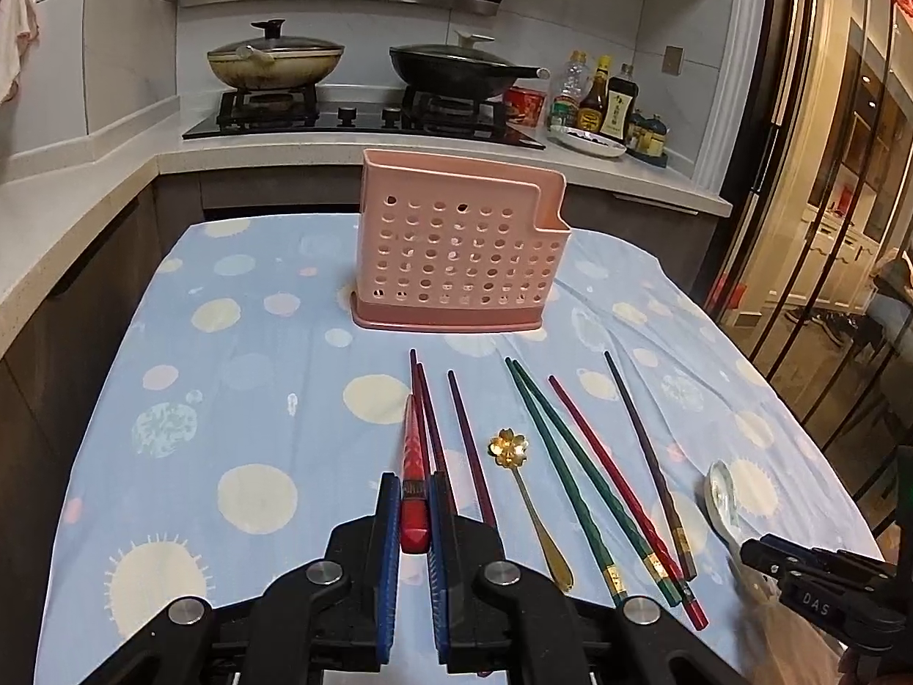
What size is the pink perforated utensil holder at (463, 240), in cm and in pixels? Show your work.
Physical span ≈ 16.0 cm
Edge pixels: (455, 331), (469, 157)
Span in the image = √((469 − 455)² + (331 − 157)²) = 175 px
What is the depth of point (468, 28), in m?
1.050
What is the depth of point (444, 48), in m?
0.845
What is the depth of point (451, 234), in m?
0.350
